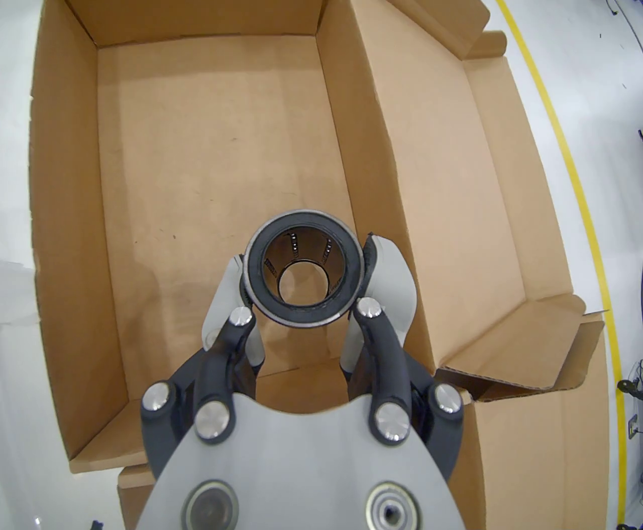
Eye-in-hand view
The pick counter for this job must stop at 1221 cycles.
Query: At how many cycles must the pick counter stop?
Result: The pick counter must stop at 1221 cycles.
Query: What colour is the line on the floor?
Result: Yellow
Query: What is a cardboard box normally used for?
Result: It is normally used for packing, storing or shipping goods.
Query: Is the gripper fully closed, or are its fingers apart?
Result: Open, with its fingers apart
Query: What's the range from the camera to the cylindrical bearing at (354, 266)?
Result: It's about 107 mm away.
